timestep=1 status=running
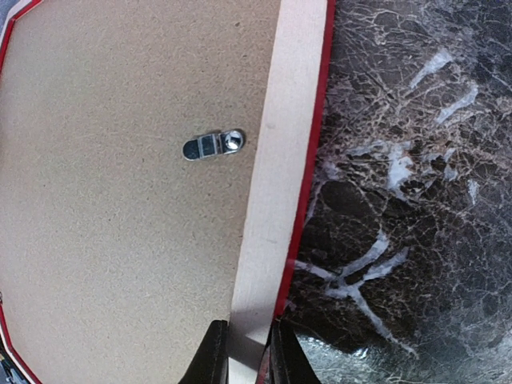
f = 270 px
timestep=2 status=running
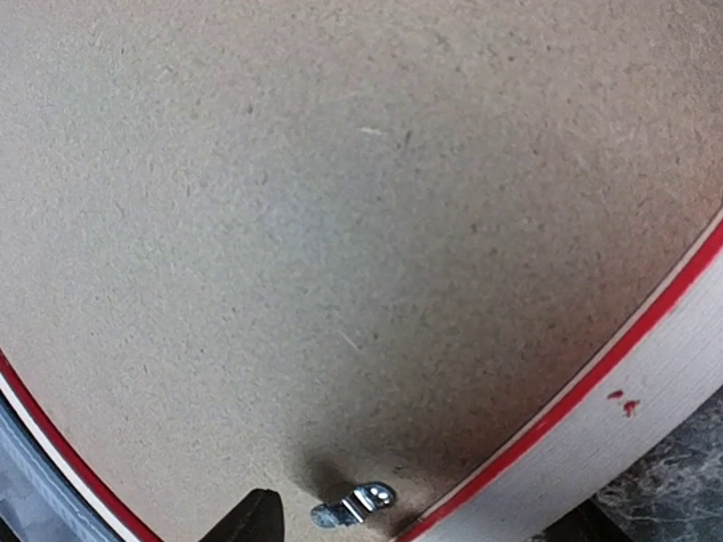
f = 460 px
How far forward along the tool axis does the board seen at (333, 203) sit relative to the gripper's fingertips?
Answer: 1.2 cm
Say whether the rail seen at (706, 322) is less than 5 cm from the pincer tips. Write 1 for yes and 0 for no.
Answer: 0
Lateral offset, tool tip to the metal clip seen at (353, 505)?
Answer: Left by 1.5 cm
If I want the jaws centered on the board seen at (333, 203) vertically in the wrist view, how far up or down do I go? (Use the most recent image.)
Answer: Up by 6.7 cm
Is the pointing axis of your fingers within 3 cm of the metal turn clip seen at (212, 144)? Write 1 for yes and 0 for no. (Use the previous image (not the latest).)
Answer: 0
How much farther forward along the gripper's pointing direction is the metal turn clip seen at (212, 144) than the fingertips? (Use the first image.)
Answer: 3.8 cm
